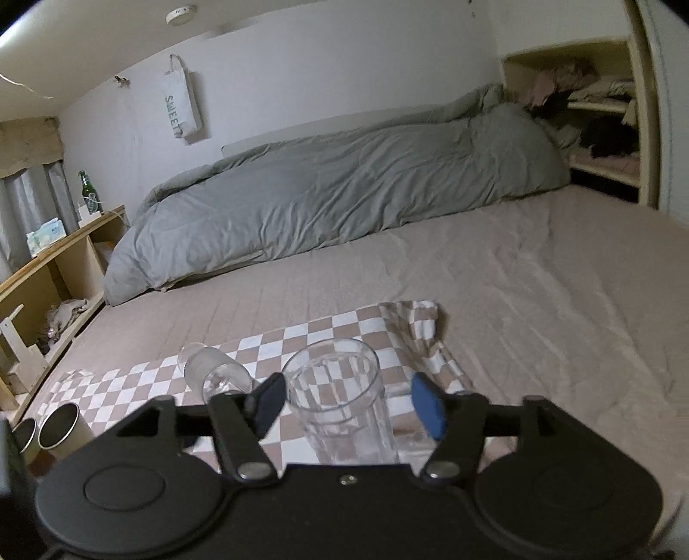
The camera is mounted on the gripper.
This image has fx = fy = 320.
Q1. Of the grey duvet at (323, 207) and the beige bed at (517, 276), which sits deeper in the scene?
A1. The grey duvet.

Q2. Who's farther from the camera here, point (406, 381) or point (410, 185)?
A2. Point (410, 185).

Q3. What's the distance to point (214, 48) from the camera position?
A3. Around 37.8 inches.

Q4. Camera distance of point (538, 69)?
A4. Around 43.8 inches.

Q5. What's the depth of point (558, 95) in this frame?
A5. Around 37.7 inches.

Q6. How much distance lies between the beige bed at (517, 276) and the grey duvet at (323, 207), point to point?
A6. Around 25.5 inches.

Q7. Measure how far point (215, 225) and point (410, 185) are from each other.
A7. Around 26.4 inches.

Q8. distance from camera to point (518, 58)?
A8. Around 41.9 inches.

